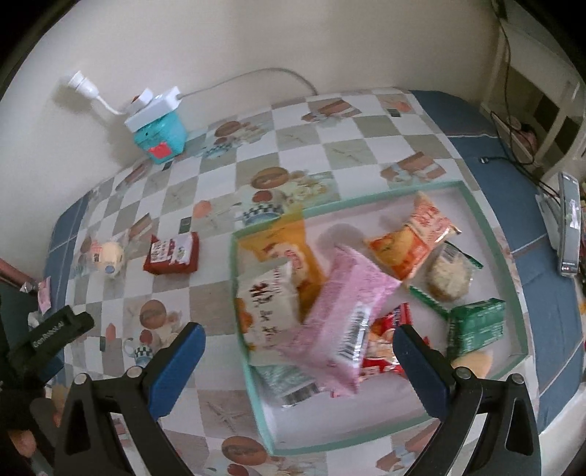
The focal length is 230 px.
> Of the spot at (184, 367) and the spot at (420, 144), which one is farther from the camera?
spot at (420, 144)
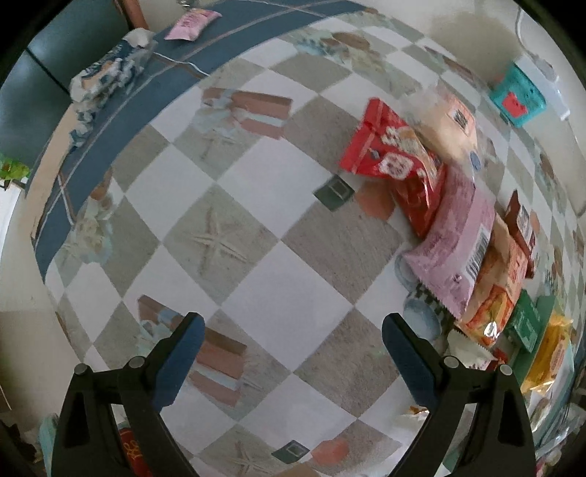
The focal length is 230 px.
> Of the spot at (278, 76) and the spot at (304, 288), which one is farther from the camera?
spot at (278, 76)
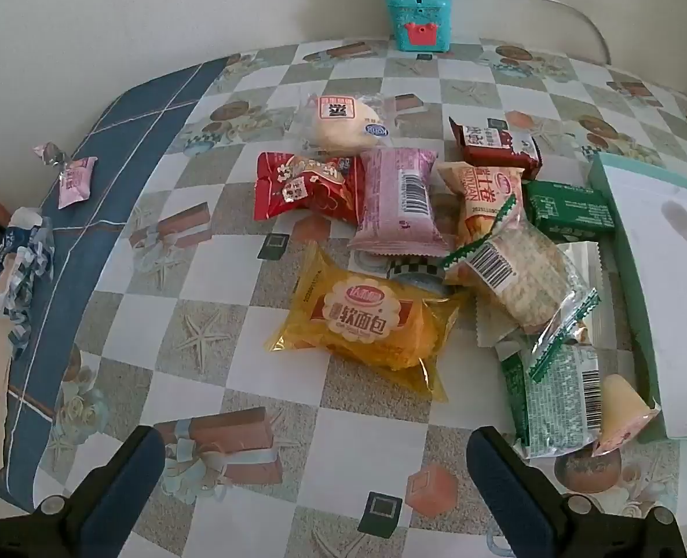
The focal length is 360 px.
> Of the spot at (313, 290) and the spot at (395, 55), which one is farther from the camera?
spot at (395, 55)
